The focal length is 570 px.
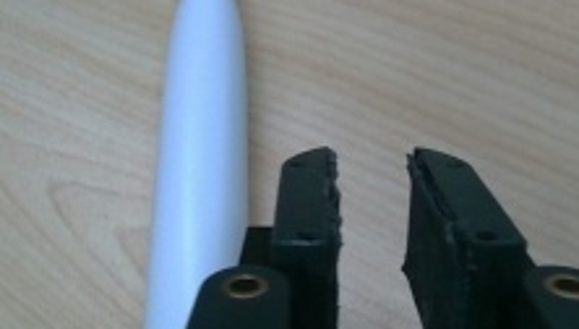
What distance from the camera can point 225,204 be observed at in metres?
0.15

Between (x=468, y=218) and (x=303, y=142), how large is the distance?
95 millimetres

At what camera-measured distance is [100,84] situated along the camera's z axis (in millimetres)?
190

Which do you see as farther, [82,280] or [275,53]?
[275,53]

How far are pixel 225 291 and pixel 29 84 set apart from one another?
0.15m

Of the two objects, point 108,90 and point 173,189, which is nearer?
point 173,189

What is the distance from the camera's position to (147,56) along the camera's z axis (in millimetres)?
193

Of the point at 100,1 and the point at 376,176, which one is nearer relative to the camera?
the point at 376,176

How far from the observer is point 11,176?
17.6cm

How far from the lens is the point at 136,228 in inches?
6.45

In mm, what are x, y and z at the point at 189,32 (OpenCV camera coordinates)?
(-30, -40, 174)

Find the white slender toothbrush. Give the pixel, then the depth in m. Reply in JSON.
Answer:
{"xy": [202, 124], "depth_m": 0.158}

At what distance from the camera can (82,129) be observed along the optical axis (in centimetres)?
18.2

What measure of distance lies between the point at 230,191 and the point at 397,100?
61 mm

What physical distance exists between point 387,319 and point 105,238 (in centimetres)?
8.1

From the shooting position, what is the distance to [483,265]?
7.4cm

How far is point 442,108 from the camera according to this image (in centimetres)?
17.2

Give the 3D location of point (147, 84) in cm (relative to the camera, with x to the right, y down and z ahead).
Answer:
(-4.6, -2.6, 18.8)
